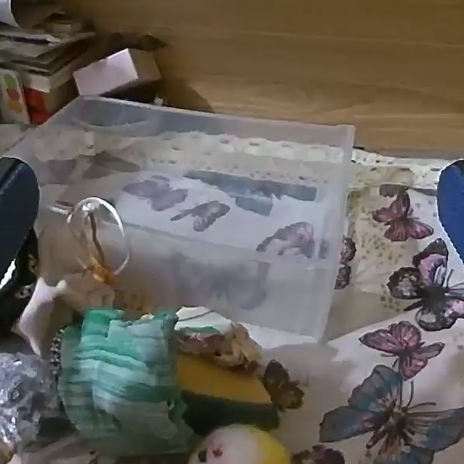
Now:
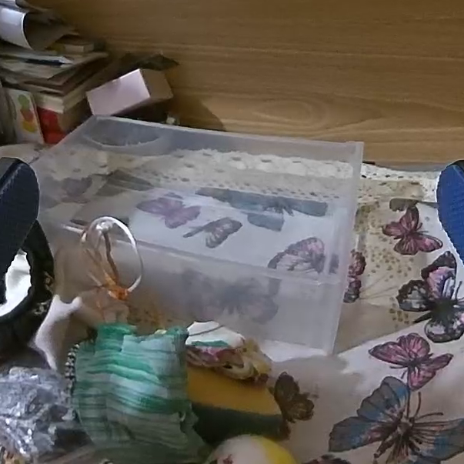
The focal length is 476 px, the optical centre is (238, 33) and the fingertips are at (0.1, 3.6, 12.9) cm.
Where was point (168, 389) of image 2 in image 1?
[156, 376]
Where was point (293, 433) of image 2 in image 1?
[283, 422]
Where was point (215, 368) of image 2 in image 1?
[204, 355]
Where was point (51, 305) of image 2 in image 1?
[36, 289]
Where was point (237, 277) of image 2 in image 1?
[226, 261]
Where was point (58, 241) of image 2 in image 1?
[42, 221]
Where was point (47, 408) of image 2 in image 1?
[31, 395]
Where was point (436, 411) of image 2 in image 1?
[429, 401]
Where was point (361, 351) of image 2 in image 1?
[351, 338]
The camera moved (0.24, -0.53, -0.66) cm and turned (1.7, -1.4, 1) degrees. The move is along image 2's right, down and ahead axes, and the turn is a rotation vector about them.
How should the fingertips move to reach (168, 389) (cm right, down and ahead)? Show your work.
In image 1: (156, 376)
Lens distortion: too large to triangulate
Estimated depth ≈ 16.1 cm
Right of the camera ≈ -3.0 cm
Down from the camera ≈ 15.3 cm
Offset = (right, down, depth) - fingertips = (-3.0, 15.3, 16.1) - (0.1, 3.6, 12.9) = (-3.1, 11.7, 3.2) cm
Would the fingertips close on that exact spot? no
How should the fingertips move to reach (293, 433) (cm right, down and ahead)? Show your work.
In image 1: (283, 422)
Lens distortion: too large to triangulate
Estimated depth ≈ 19.2 cm
Right of the camera ≈ 3.1 cm
Down from the camera ≈ 22.2 cm
Offset = (right, down, depth) - fingertips = (3.1, 22.2, 19.2) - (0.1, 3.6, 12.9) = (3.0, 18.6, 6.3) cm
Would the fingertips close on that exact spot? no
